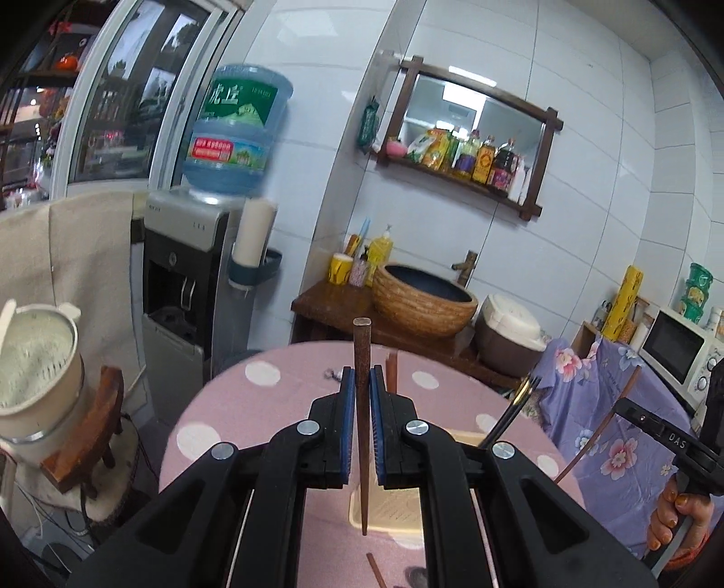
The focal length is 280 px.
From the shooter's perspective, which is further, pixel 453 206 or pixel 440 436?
pixel 453 206

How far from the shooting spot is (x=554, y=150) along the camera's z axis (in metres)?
0.90

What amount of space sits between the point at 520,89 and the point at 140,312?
6.008 ft

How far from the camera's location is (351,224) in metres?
1.21

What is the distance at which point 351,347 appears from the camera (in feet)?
2.28

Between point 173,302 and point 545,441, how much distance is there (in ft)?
3.76

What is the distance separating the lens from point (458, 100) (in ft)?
3.06

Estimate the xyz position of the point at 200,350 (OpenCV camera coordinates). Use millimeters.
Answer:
(-483, 141, 720)

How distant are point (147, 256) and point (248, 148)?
453 mm

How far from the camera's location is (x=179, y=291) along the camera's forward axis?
721 mm

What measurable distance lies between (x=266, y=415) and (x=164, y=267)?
630mm

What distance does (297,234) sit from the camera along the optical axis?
85.6 cm

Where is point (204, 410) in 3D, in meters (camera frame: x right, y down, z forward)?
(-0.253, 0.171, 0.370)

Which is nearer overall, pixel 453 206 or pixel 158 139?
pixel 158 139

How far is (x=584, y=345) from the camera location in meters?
1.05

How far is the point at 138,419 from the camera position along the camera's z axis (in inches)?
31.78

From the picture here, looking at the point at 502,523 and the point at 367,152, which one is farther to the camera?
the point at 367,152

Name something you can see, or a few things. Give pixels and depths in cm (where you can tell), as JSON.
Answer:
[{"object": "cream utensil caddy", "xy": [394, 507], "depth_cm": 24.4}, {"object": "water dispenser", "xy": [186, 280]}, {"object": "stool", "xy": [113, 481]}, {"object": "brown wooden chopstick", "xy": [362, 407]}]
